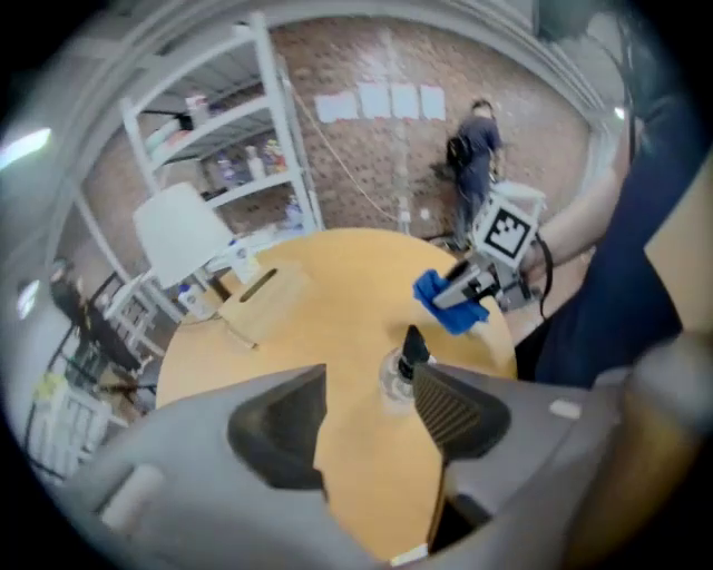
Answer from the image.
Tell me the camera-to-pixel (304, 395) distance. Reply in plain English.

6.8 cm, roughly.

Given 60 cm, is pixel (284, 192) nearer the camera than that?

Nope

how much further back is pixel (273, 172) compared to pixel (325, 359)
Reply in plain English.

Roughly 54.3 cm farther from the camera.

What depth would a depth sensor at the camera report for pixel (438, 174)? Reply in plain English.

Approximately 146.0 cm.

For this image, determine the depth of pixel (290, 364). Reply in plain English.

Roughly 30.4 cm.

